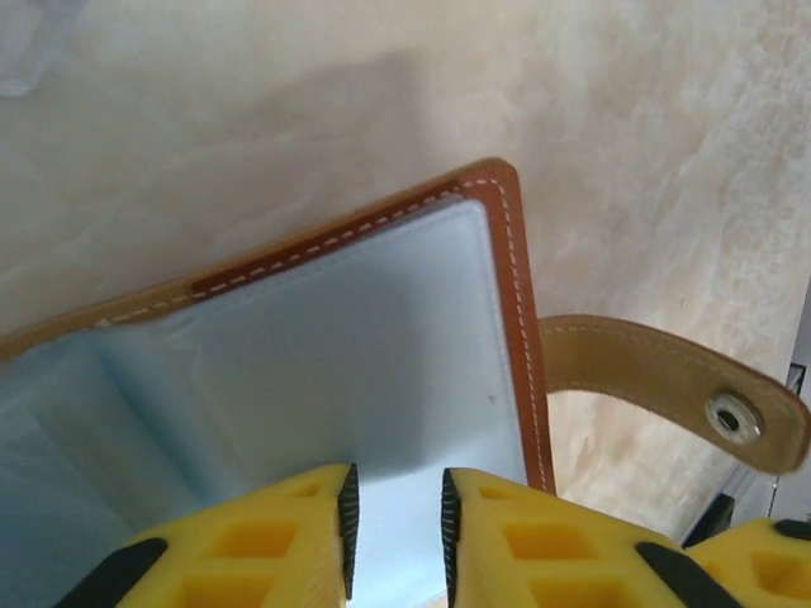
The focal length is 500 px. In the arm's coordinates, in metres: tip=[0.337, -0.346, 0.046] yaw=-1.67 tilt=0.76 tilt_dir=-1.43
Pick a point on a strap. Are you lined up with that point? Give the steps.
Strap: at (733, 405)
Going straight down, the gripper lands at: (385, 479)
Offset right in the image ≈ 0.043 m
Offset up in the image ≈ 0.017 m
Image right, in the arm's axes = (cos(yaw), sin(yaw)) = (cos(-1.67), sin(-1.67)) = (-0.099, -0.995)
Image up, in the arm's axes = (-sin(yaw), cos(yaw)) = (0.995, -0.099)
Move = offset right * image right + offset up * image up = 0.043 * (-0.099, -0.995) + 0.017 * (0.995, -0.099) = (0.013, -0.044) m
Goal = tip + move = (0.337, -0.346) + (0.013, -0.044) = (0.350, -0.390) m
Distance to move = sqrt(0.013^2 + (-0.044)^2) = 0.046 m
Lined up (within 0.02 m)? 0.046 >= 0.02, so no
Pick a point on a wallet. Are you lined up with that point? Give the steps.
Wallet: at (378, 341)
Going straight down, the gripper lands at: (385, 479)
Offset right in the image ≈ -0.003 m
Offset up in the image ≈ 0.030 m
Image right, in the arm's axes = (cos(yaw), sin(yaw)) = (cos(-1.67), sin(-1.67)) = (-0.099, -0.995)
Image up, in the arm's axes = (-sin(yaw), cos(yaw)) = (0.995, -0.099)
Move = offset right * image right + offset up * image up = -0.003 * (-0.099, -0.995) + 0.030 * (0.995, -0.099) = (0.030, 0.000) m
Goal = tip + move = (0.337, -0.346) + (0.030, 0.000) = (0.367, -0.346) m
Distance to move = sqrt(0.030^2 + 0.000^2) = 0.030 m
Lined up (within 0.02 m)? 0.030 >= 0.02, so no
